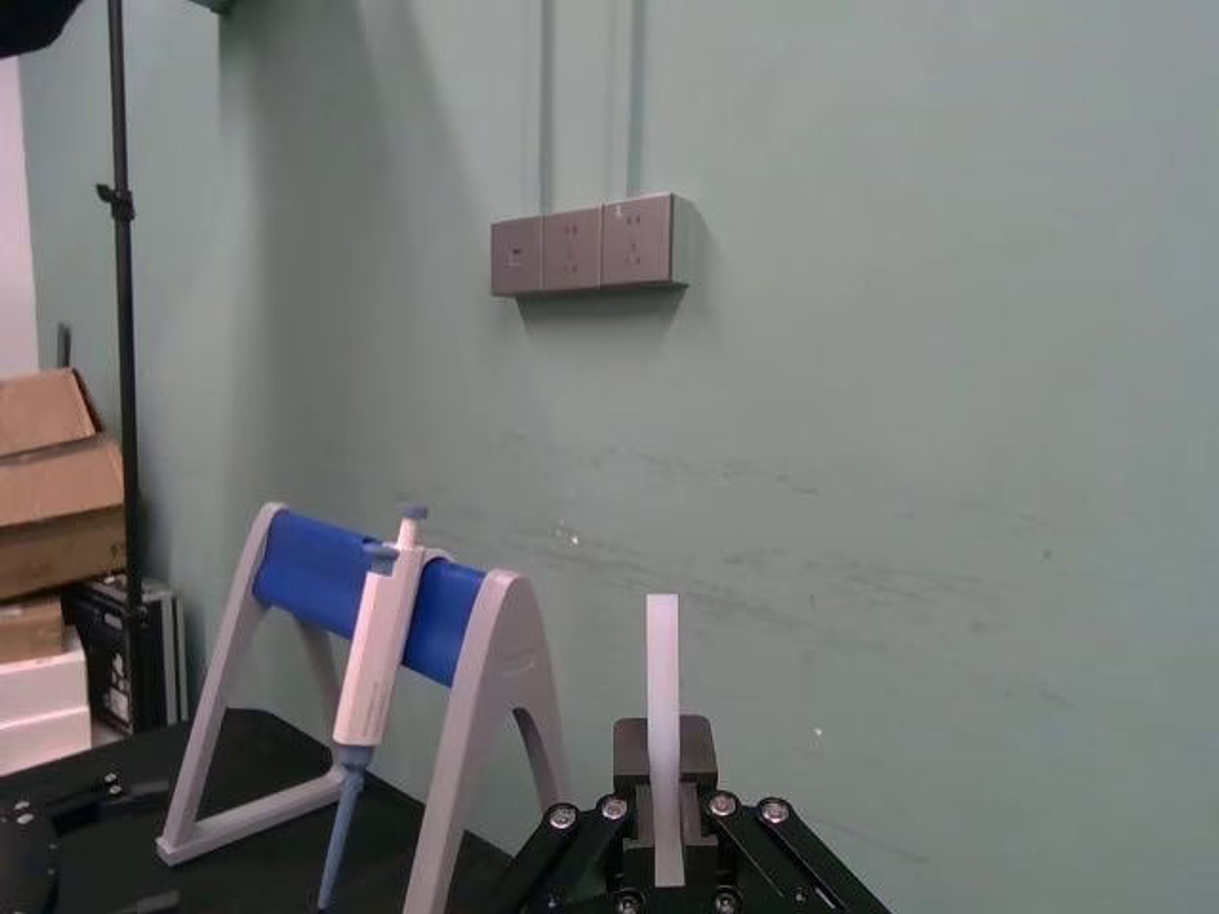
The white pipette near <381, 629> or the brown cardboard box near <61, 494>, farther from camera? the brown cardboard box
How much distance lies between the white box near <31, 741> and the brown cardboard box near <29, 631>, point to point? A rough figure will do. 208 millimeters
